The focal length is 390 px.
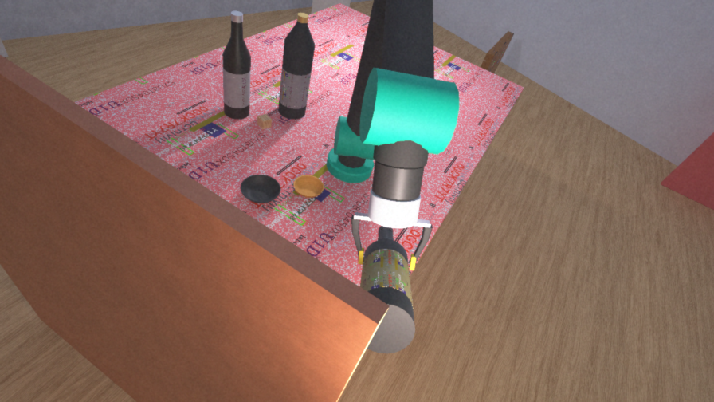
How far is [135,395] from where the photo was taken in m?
1.23

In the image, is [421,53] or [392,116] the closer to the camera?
[392,116]

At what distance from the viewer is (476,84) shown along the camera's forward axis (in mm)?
1729

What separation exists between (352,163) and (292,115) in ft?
0.98

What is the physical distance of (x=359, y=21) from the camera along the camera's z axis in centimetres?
192.9

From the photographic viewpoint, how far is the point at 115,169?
0.39 meters

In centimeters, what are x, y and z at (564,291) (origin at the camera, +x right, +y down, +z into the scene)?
(107.6, 46.9, 203.8)

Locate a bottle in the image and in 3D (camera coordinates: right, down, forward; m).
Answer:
(391, 289), at (0.046, 0.117, 0.519)

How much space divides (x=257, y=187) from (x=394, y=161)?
565 mm

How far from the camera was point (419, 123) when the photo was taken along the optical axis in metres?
0.51

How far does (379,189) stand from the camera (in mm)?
567

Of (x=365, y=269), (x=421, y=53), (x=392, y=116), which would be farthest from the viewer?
(x=365, y=269)

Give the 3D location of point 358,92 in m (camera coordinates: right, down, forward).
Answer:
(0.003, -0.262, 0.956)

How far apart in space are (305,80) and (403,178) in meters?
0.74

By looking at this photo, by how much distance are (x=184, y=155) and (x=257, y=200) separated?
0.25 meters

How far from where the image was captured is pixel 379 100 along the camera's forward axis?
0.49m

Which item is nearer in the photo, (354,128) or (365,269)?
(365,269)

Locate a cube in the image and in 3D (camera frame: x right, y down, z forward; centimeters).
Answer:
[264,121], at (-27.6, -23.6, 117.0)

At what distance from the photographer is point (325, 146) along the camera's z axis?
1198mm

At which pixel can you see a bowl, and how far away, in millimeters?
(260, 188), 1013 millimeters
